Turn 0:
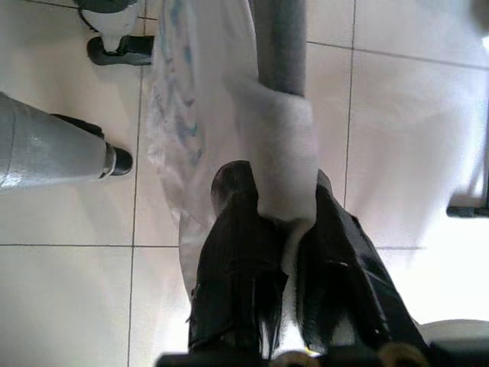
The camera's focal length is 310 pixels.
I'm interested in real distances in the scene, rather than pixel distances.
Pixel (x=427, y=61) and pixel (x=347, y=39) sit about 10.0 inches from each other.
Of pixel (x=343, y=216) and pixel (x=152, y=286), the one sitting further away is pixel (x=152, y=286).
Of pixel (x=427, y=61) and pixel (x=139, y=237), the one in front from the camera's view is pixel (x=139, y=237).
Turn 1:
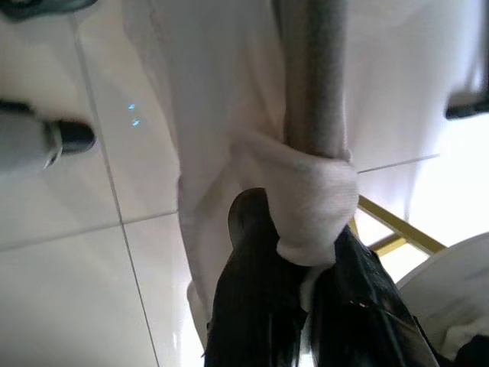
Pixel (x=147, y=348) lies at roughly 32.4 inches from the camera.
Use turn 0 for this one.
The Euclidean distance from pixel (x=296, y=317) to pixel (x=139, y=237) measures 30.1 inches.
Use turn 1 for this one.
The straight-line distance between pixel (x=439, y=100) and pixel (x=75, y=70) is 35.1 inches.
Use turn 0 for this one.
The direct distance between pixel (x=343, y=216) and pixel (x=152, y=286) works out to 31.9 inches.
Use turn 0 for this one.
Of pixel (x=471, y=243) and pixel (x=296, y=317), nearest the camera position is pixel (x=296, y=317).
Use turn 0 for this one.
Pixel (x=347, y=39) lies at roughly 34.0 inches from the camera.
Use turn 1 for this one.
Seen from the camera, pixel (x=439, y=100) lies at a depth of 32.2 inches.
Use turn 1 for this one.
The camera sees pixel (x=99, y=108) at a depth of 25.1 inches.
